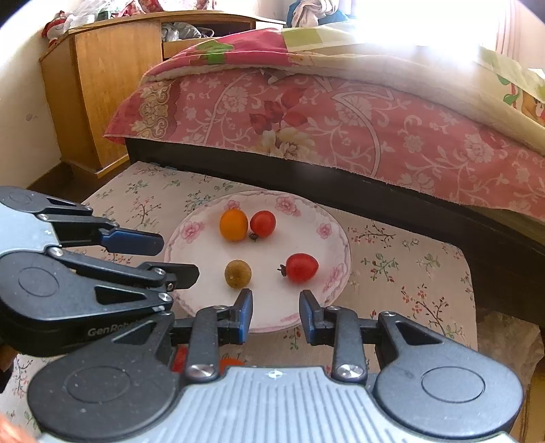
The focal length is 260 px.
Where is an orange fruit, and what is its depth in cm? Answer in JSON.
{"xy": [233, 222], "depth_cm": 26.9}
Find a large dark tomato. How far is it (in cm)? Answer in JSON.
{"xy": [301, 266], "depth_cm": 23.2}
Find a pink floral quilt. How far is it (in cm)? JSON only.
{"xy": [390, 136], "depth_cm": 26.0}
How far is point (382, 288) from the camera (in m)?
0.243
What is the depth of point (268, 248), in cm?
27.6
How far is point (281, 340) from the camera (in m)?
0.208
